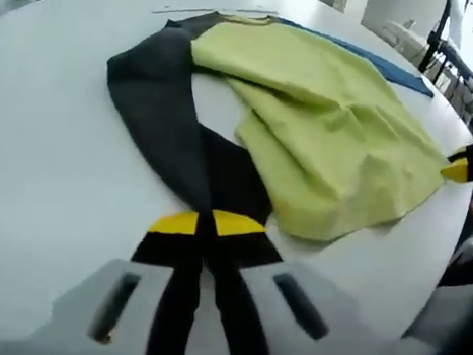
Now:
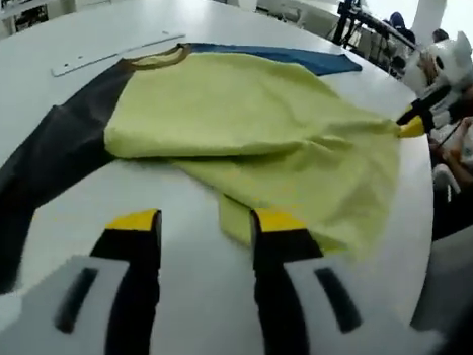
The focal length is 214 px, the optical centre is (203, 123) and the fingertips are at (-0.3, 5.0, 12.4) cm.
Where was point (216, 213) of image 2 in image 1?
[238, 118]
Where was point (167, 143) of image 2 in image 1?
[229, 64]
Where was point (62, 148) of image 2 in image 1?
[159, 46]
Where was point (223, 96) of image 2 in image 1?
[290, 56]
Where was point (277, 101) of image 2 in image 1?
[334, 74]
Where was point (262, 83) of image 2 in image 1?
[330, 61]
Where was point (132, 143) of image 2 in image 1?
[203, 56]
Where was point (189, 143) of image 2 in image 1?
[246, 69]
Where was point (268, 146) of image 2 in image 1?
[308, 94]
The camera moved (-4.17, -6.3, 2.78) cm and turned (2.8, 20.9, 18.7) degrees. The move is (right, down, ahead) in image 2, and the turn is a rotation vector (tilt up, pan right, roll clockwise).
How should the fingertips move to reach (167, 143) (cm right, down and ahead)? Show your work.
Same point in image 1: (229, 64)
Lens distortion: small
Corrected for the turn = (229, 64) rotated by (-2.8, -20.9, -18.7) degrees = (132, 81)
Disparity in y = 81 - 143 = -62 px
Pixels from centre = 81 - 123 = -42 px
Depth = (focal length × move down - pixels from centre × move ahead) / disparity = (214 × (-6.3) - (-42) × 2.78) / (-62) = (-1348.2 - (-116.76)) / (-62) = -1231.44 / (-62) = 19.9 cm
Right of the camera = (x - centre x) × depth / focal length = (167 - 203) × 19.9 / 214 = -3.3 cm
Down from the camera = (y - centre y) × depth / focal length = (143 - 123) × 19.9 / 214 = 1.9 cm
From the fingertips = (right, down, depth) - fingertips = (-3.3, 1.9, 19.9) - (-0.3, 5.0, 12.4) = (-3.0, -3.1, 7.5) cm
Would the fingertips close on that exact spot? no
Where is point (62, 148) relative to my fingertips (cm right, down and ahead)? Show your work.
Same point in image 1: (159, 46)
Lens distortion: too large to triangulate
Estimated depth ≈ 17.5 cm
Right of the camera ≈ -13.8 cm
Down from the camera ≈ 2.5 cm
From the fingertips = (right, down, depth) - fingertips = (-13.8, 2.5, 17.5) - (-0.3, 5.0, 12.4) = (-13.5, -2.5, 5.1) cm
Would the fingertips close on that exact spot? no
